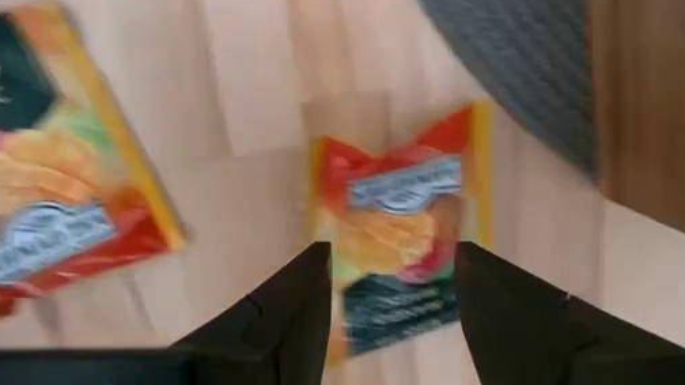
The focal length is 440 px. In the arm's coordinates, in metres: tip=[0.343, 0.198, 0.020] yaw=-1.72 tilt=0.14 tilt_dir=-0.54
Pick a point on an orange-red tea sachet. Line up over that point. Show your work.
Orange-red tea sachet: pixel (398, 226)
Spot straight below the gripper: (386, 237)
Gap right in the picture ≈ 0.004 m
Gap up in the picture ≈ 0.004 m
Picture right, in the arm's axes = (cos(yaw), sin(yaw)) = (cos(-1.72), sin(-1.72)) = (-0.149, -0.989)
Picture up, in the arm's axes = (-sin(yaw), cos(yaw)) = (0.989, -0.149)
Move = gap right · picture right + gap up · picture up = 0.004 · (-0.149, -0.989) + 0.004 · (0.989, -0.149) = (0.003, -0.005) m
Goal = tip + move = (0.343, 0.198) + (0.003, -0.005) = (0.346, 0.193) m
Distance to move = √(0.003² + (-0.005)²) = 0.006 m
Lined up before the move (within 0.02 m)? 0.006 < 0.02, so yes
